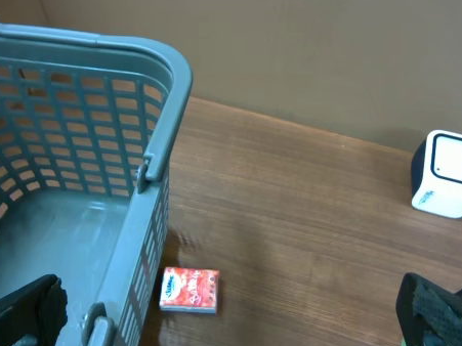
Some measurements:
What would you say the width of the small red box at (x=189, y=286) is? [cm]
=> about 7.1 cm
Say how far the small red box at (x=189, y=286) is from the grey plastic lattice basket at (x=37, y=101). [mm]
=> about 289 mm
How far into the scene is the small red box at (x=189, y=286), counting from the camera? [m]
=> about 0.430 m
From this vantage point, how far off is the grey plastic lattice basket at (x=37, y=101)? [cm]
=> about 38.0 cm
